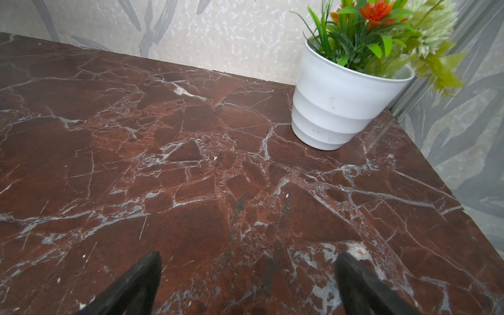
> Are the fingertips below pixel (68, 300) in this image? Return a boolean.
false
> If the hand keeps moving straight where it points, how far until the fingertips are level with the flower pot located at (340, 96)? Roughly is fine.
around 143 millimetres
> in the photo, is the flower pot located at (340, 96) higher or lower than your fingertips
higher
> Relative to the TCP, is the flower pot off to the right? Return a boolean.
true
